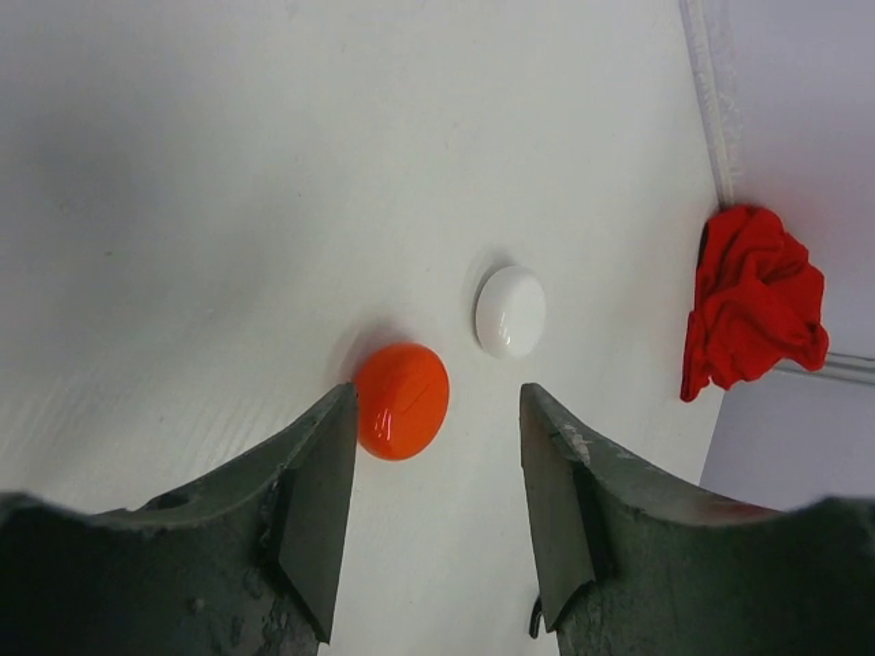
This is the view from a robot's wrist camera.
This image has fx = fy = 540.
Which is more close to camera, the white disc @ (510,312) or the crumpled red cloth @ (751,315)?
The white disc is closest.
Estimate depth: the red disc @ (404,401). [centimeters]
Looks like 20.8 cm.
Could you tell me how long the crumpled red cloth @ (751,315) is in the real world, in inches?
Estimated 7.8 in.
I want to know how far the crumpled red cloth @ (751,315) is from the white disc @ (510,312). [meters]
My estimate is 0.402 m.
